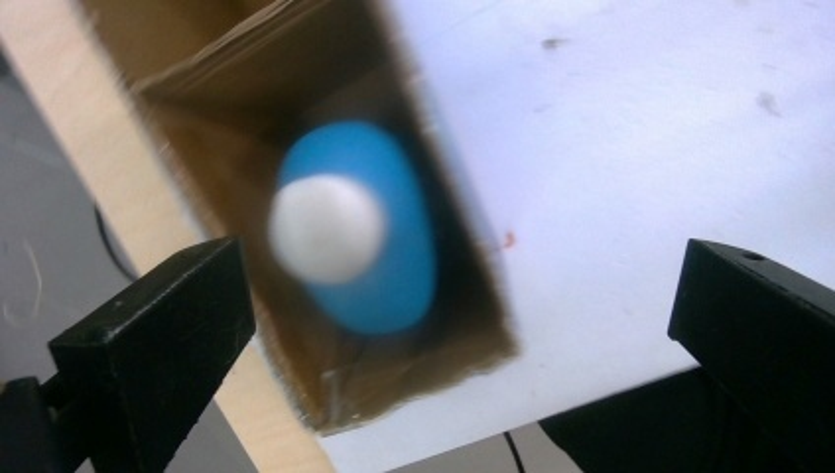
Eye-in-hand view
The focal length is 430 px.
I'd like the real length of the blue bottle, please. [centimetres] Roughly is fine. Digits only.
Answer: 8
Measure how far the box at pixel column 335, row 385 and the white cap at pixel column 325, row 229 are from each other. [centimetres] Roughly is fine. Digits only.
Answer: 10
The box and the blue bottle: which one is nearer to the camera?
Answer: blue bottle
The white cap is how far from the camera in centimetres? Roughly is fine. Digits only.
Answer: 12
